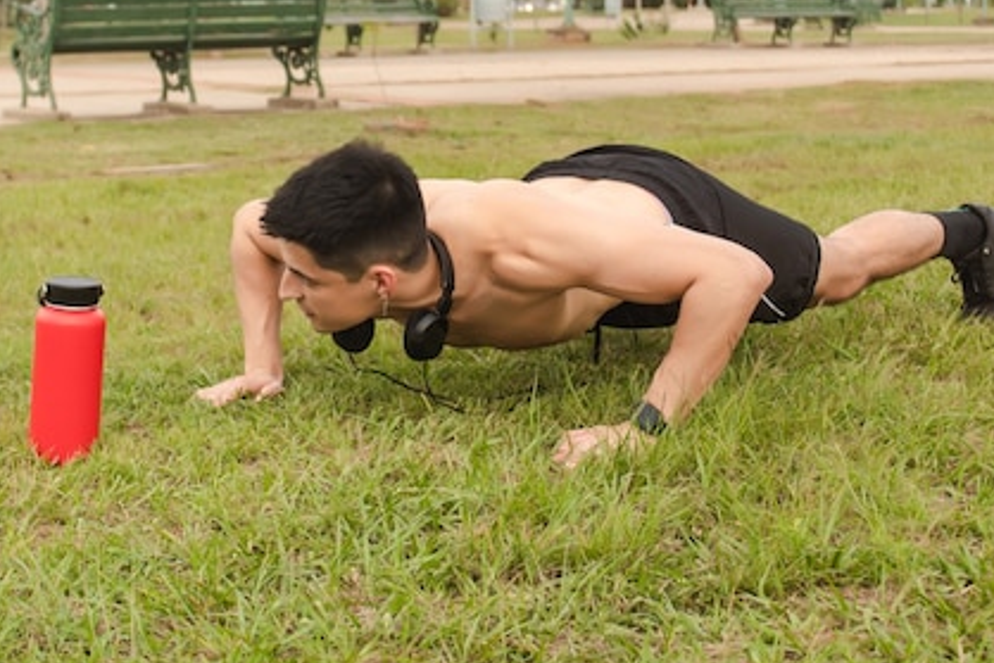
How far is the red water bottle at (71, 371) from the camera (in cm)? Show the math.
Edge pixels: (73, 277), (62, 464)
Actual size ≈ 34.6 cm
Apparent size = √((73 - 62)² + (464 - 277)²) = 187 px
Focal length ≈ 1680 px
Depth = focal length × actual size / apparent size = 1680 × 34.6 / 187 = 310.8 cm
